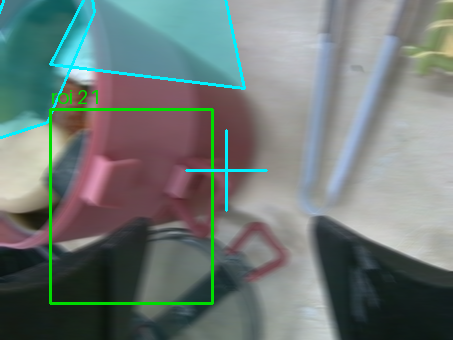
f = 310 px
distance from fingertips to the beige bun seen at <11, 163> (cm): 14
